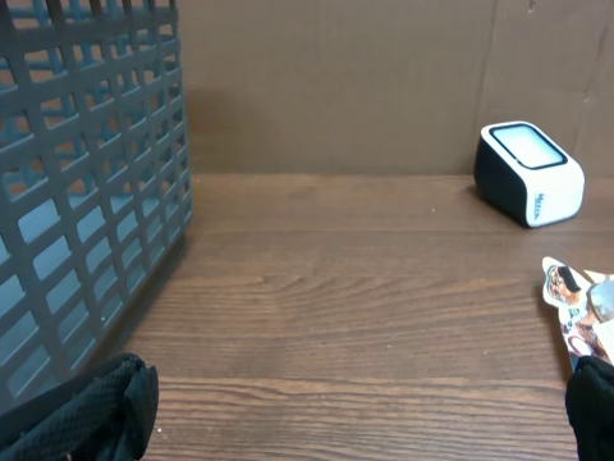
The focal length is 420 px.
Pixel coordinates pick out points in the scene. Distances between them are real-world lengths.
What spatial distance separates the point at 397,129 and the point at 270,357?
0.393 meters

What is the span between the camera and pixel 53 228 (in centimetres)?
23.3

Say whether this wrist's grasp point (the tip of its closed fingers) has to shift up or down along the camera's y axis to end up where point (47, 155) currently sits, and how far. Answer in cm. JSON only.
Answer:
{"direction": "up", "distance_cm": 7.2}

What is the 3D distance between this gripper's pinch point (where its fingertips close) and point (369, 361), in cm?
23.1

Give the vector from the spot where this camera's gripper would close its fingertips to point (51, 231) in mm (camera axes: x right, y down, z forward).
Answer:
(-142, -34, 137)

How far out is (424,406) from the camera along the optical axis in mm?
276

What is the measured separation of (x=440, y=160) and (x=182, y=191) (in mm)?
377

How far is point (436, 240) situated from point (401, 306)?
0.405 ft

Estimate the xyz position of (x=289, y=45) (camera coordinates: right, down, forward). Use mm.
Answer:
(-21, -246, 556)

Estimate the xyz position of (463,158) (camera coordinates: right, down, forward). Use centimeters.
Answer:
(23.2, -10.7, 59.5)

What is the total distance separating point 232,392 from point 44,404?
9.49 inches

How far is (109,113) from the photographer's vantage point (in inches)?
10.75

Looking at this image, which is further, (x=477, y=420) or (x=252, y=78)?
(x=252, y=78)

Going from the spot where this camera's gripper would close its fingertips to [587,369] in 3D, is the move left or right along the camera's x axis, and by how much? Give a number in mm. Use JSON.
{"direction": "right", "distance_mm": 50}

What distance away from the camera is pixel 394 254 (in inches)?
17.16

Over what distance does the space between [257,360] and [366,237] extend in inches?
7.91

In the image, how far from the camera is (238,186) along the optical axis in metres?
0.604

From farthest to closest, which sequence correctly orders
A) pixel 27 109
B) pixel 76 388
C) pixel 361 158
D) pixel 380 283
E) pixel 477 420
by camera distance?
1. pixel 361 158
2. pixel 380 283
3. pixel 477 420
4. pixel 27 109
5. pixel 76 388

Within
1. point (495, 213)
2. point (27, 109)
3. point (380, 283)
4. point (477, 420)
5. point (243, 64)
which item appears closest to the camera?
point (27, 109)

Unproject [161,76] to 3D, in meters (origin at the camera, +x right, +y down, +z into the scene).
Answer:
(-0.117, -0.125, 0.350)

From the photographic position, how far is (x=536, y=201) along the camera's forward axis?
0.446 meters

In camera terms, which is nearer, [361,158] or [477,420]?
[477,420]

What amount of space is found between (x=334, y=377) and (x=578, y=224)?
361 mm

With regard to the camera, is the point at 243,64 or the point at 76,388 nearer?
the point at 76,388

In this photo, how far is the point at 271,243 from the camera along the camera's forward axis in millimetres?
467

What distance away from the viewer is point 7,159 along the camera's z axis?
20.0cm

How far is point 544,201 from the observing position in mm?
448
